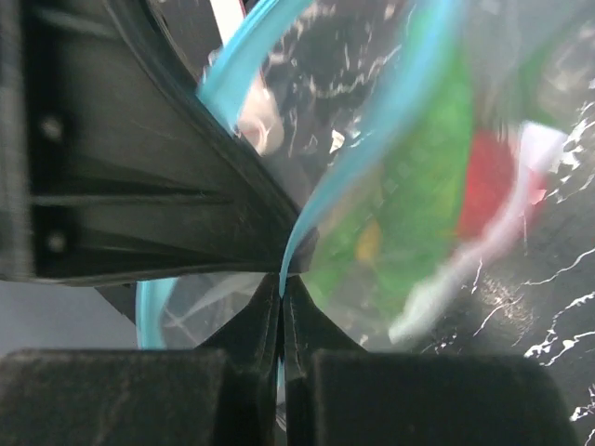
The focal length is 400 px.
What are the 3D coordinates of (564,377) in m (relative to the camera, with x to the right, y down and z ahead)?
(0.216, 0.125, 0.327)

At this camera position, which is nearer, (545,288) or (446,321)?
(545,288)

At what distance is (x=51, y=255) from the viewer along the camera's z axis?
0.103m

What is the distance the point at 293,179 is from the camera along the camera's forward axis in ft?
1.211

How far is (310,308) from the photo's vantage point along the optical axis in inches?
4.08

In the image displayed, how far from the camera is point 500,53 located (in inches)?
11.31

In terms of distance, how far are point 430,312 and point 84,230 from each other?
312mm

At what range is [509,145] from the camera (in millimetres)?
300

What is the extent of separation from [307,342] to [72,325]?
0.566 metres

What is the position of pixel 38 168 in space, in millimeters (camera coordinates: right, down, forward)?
(-61, -13, 92)

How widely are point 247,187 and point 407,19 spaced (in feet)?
0.835

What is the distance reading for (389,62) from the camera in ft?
1.034

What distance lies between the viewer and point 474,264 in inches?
13.01

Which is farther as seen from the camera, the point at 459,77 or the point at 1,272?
the point at 459,77

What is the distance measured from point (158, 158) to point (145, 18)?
0.034 m

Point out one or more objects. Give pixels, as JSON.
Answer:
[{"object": "zipper strip", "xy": [376, 139]}]

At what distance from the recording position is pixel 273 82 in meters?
0.353

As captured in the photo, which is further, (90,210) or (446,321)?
(446,321)
